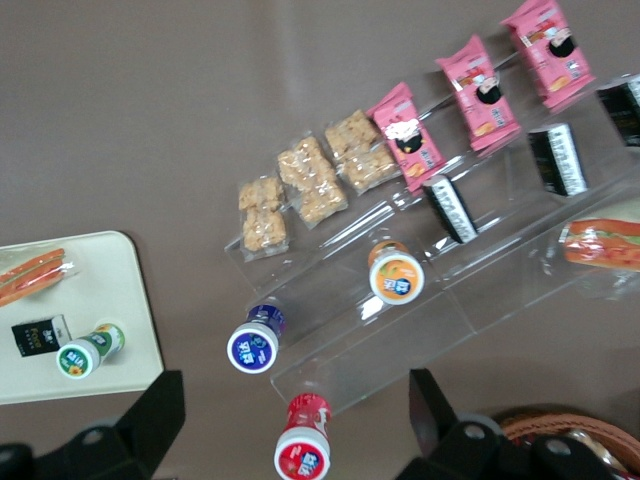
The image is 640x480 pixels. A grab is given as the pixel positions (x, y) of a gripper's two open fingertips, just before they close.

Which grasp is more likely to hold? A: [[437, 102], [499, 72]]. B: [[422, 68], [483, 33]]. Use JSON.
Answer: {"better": "A", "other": "off_balance"}

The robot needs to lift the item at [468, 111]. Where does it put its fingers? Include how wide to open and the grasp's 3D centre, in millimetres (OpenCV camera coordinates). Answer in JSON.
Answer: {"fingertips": [[444, 117], [507, 90]], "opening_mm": 83, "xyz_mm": [192, -173, 488]}

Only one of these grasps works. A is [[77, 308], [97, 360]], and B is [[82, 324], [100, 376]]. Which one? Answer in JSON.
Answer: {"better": "B", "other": "finger_hits_object"}

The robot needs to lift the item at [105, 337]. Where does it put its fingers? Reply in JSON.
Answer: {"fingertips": [[74, 331], [104, 371]]}

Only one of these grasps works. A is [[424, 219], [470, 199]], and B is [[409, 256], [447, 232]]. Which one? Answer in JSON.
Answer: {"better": "A", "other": "finger_hits_object"}

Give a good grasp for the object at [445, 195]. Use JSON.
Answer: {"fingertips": [[426, 219], [467, 196]]}

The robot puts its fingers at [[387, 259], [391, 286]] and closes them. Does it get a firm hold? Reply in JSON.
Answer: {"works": false, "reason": "too_narrow"}

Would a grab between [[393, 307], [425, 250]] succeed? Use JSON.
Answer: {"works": true}

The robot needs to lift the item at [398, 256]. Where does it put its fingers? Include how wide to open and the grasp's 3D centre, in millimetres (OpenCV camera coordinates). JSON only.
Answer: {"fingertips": [[362, 284], [427, 260]], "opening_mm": 77, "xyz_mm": [78, 35, 428]}

